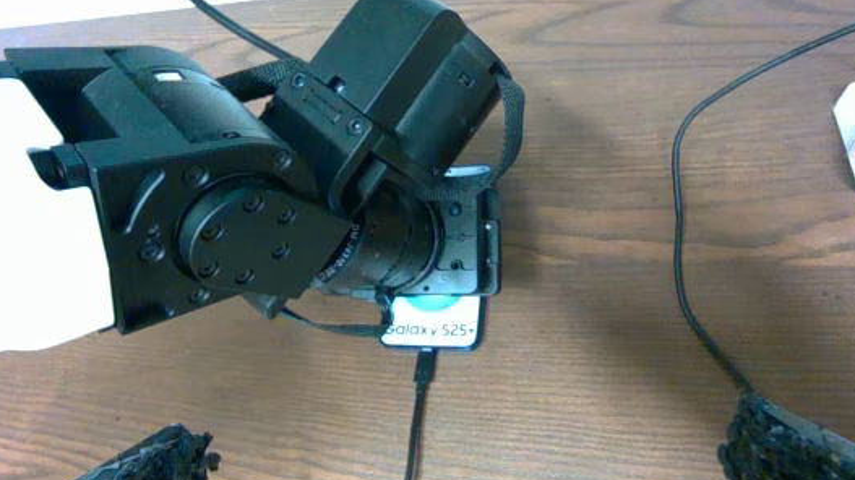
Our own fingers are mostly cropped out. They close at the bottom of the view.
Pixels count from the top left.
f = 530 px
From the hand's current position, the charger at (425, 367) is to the left.
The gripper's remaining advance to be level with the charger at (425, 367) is 9 inches.
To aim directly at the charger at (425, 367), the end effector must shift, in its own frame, down.
